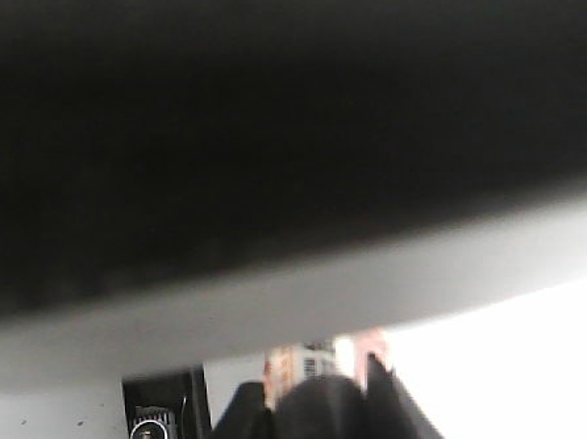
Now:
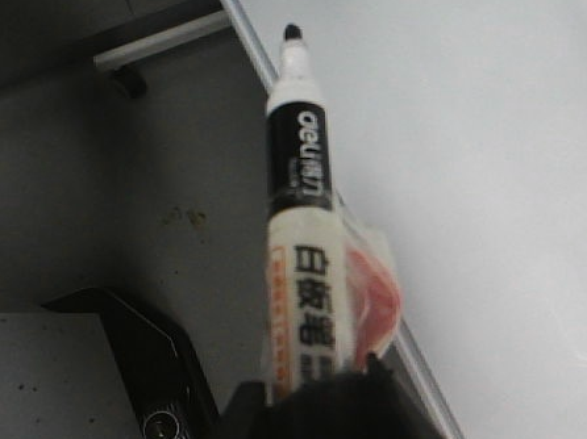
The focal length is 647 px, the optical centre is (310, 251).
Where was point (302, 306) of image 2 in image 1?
moved
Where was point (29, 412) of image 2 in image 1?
[16, 413]
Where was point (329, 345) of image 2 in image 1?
moved
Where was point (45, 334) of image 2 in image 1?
hidden
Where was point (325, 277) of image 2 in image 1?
moved
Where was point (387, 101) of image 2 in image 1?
hidden
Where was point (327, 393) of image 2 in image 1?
on the gripper
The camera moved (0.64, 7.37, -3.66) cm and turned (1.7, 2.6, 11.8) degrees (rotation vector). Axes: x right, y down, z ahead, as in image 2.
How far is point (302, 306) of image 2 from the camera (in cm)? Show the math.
Match in image 1: it moved, so can't triangulate
Depth by eye ≈ 12.1 cm
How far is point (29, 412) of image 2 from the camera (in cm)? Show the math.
Match in image 1: (16, 413)
Lens distortion: small
Without the rotation = (16, 413) rotated by (-1.7, -2.6, -11.8) degrees = (20, 499)
Disparity in y = 499 - 412 = 87 px
Pixels from centre = 499 - 251 = 248 px
Depth = (focal length * move down - pixels from centre * move ahead) / disparity = (647 * 7.37 - 248 * (-3.66)) / 87 = (4768.39 - (-907.68)) / 87 = 5676.07 / 87 = 65.2 cm
